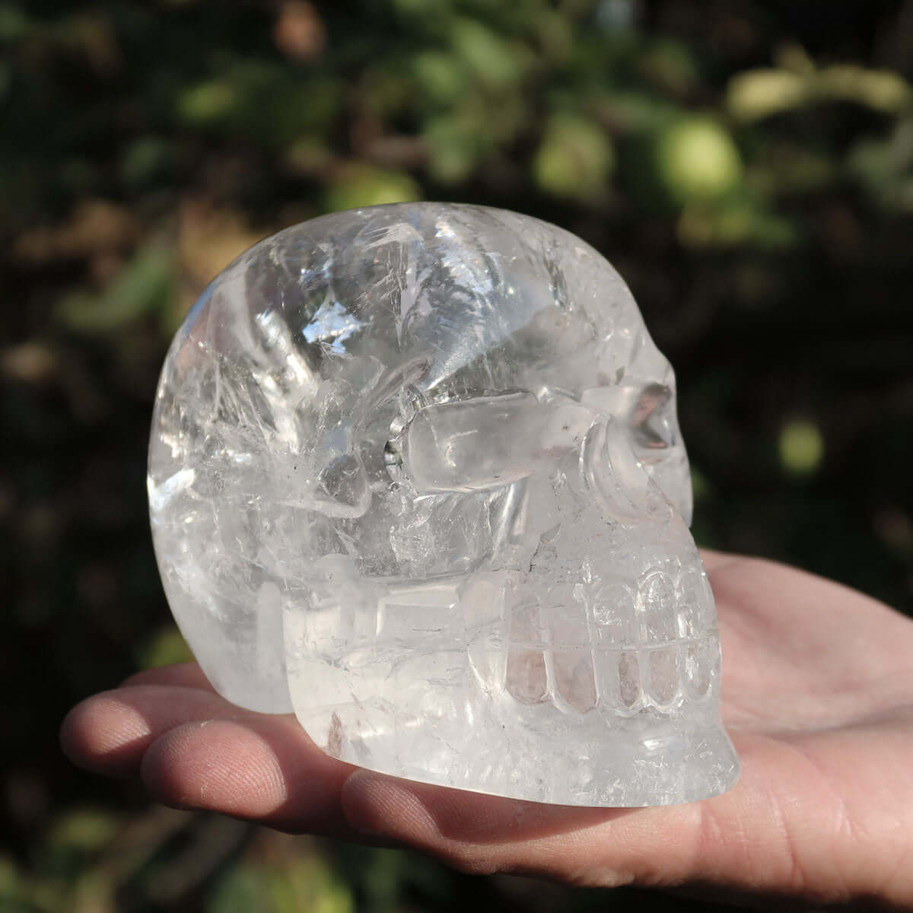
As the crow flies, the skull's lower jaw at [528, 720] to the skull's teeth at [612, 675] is 0.6 inches.
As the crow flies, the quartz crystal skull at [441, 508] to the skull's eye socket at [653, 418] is 1.8 inches.
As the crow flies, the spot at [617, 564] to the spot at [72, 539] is 6.5 inches.
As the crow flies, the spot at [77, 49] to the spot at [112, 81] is 0.5 inches.
